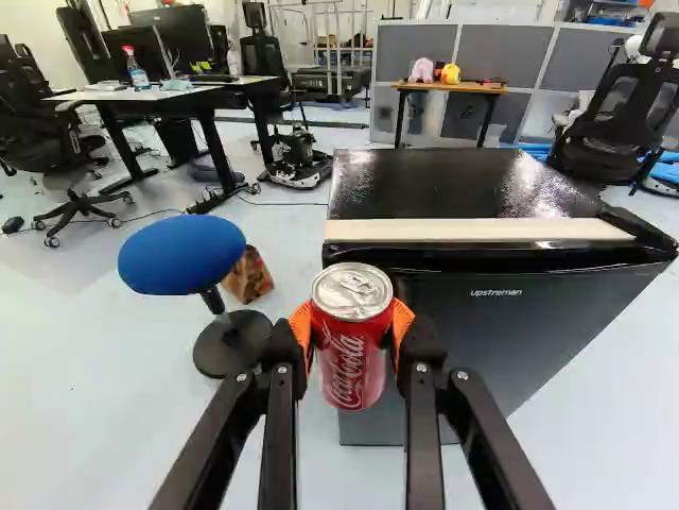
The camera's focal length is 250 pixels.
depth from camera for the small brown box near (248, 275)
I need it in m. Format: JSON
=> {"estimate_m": 1.199}
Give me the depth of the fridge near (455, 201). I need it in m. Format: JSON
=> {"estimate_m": 0.423}
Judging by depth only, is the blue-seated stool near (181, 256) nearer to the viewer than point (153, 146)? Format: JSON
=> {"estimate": true}
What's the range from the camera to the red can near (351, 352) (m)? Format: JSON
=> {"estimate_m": 0.173}
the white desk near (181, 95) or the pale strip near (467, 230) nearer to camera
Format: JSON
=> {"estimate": "pale strip"}
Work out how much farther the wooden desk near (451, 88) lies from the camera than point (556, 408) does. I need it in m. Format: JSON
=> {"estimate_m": 1.298}
